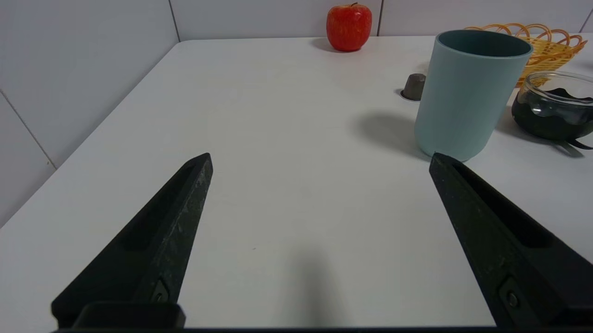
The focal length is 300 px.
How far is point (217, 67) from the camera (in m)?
0.484
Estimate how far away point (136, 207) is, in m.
0.250
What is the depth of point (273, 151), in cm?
30.4
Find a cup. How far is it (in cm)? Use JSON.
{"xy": [470, 95], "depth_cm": 23.2}
